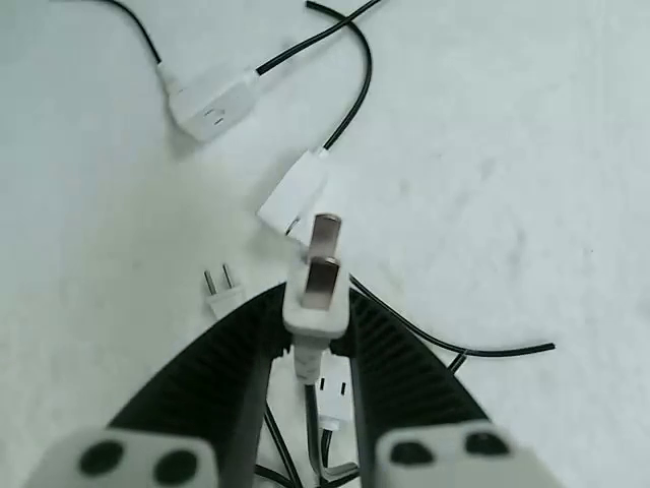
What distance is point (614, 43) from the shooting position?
259mm

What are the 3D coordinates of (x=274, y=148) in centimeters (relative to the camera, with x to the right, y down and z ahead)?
(-2.9, -5.8, 30.2)

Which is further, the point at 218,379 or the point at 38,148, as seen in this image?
the point at 38,148

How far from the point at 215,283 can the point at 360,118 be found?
0.141 m

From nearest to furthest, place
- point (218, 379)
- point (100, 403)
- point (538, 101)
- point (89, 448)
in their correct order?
point (89, 448) → point (218, 379) → point (538, 101) → point (100, 403)

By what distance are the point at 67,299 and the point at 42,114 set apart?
14.6 cm

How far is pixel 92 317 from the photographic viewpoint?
322mm

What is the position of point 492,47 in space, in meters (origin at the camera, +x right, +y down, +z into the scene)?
(0.103, -0.113, 0.276)

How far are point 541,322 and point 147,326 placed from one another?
9.57 inches

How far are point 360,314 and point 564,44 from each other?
0.769 ft

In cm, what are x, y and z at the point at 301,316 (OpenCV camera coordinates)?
(-0.5, 2.1, 12.0)

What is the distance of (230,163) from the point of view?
0.311 meters

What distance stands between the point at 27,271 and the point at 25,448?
0.405 ft

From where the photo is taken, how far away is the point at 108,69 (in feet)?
1.136

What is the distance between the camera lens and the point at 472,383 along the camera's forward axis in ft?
0.836

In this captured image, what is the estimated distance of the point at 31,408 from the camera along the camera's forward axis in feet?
1.054

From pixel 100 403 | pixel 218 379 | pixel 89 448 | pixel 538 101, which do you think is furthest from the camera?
pixel 100 403

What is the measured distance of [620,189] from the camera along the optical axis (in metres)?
0.250

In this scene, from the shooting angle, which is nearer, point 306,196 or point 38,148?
point 306,196

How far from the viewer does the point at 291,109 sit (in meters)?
0.303

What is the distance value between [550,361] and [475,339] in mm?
39

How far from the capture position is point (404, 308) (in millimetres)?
268
